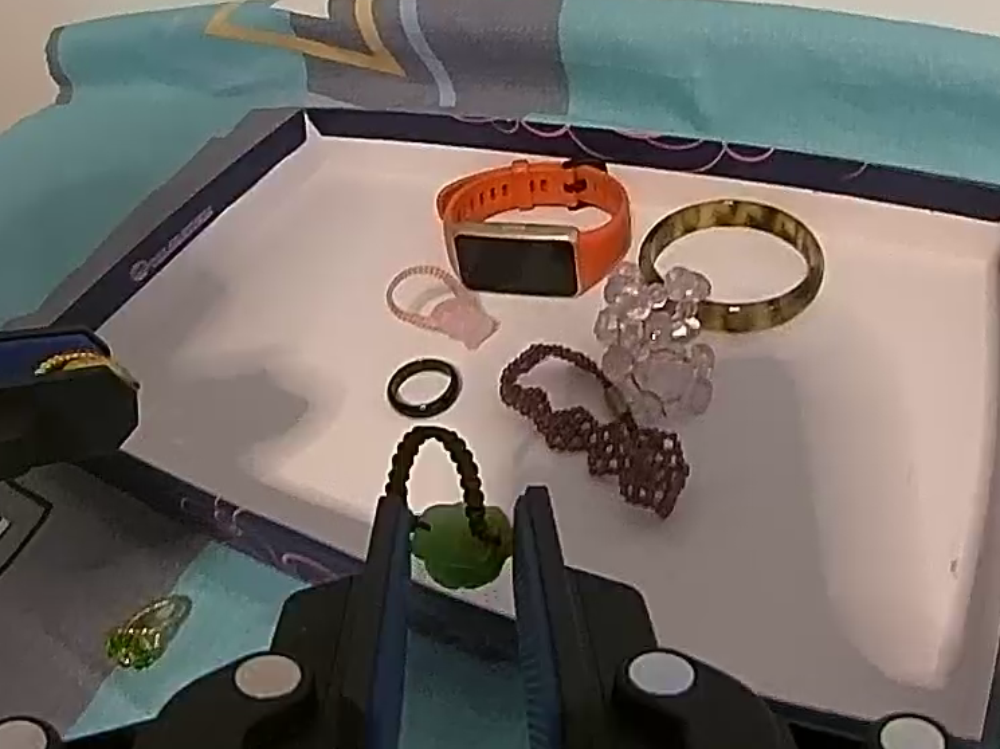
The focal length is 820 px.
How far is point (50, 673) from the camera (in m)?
0.196
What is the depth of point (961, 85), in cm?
28.2
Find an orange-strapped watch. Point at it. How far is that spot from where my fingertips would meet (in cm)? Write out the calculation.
Where the fingertips would meet: pixel (462, 545), depth ~ 12.9 cm
Orange-strapped watch: pixel (500, 258), depth ~ 26.8 cm
Forward = object depth - fingertip depth = 26.8 - 12.9 = 13.9 cm
Right of the fingertips ~ 1.3 cm
Down from the fingertips ~ -5.6 cm
Distance = sqrt(forward**2 + right**2 + down**2) = sqrt(13.9**2 + 1.3**2 + (-5.6)**2) = 15.0 cm
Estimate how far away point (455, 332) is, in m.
0.264
